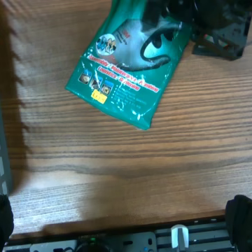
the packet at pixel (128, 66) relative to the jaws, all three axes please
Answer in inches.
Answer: right 0.4 in, up 0.2 in and forward 10.6 in
